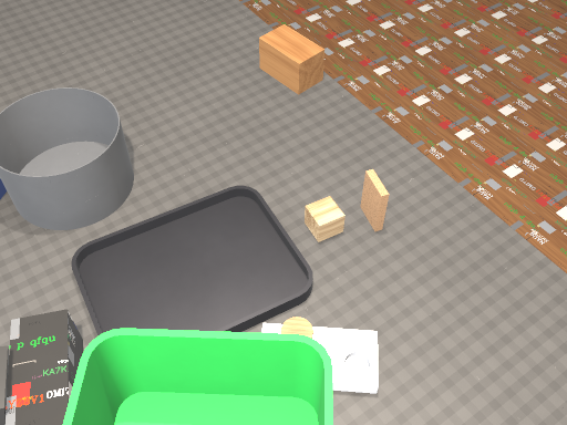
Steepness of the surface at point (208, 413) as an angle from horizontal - 0°
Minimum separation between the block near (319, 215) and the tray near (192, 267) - 28 millimetres
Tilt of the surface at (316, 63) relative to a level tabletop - 90°
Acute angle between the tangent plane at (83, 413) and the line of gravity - 0°
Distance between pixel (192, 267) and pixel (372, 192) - 195 millimetres
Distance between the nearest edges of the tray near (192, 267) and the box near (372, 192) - 87 millimetres
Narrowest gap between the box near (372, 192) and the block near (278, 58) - 198 millimetres
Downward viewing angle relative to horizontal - 50°
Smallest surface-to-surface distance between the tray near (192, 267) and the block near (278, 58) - 181 millimetres
